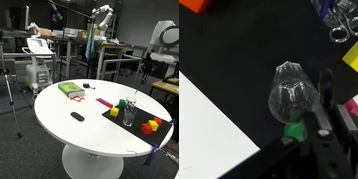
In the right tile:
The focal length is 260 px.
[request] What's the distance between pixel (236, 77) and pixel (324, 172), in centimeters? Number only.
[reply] 42.9
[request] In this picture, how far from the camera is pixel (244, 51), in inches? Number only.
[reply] 19.2
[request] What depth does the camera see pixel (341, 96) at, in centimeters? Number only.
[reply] 52.2
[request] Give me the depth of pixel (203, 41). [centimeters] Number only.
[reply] 48.1
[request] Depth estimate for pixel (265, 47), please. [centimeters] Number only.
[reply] 48.4
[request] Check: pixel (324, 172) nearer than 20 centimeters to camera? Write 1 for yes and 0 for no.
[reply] 1
